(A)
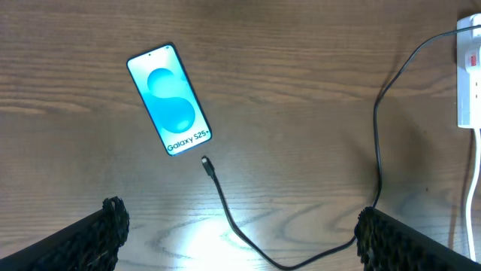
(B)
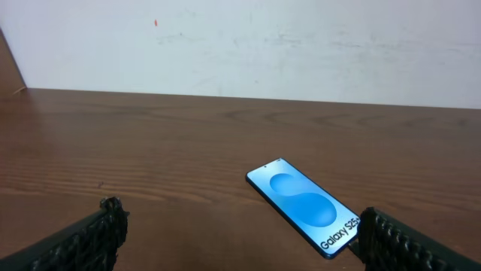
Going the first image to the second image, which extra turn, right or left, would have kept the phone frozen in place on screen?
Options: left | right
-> right
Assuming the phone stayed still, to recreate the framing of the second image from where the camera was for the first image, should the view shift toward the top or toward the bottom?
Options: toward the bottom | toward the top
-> toward the top
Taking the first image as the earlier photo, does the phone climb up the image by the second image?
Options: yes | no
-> no
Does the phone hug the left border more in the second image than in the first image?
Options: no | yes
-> no
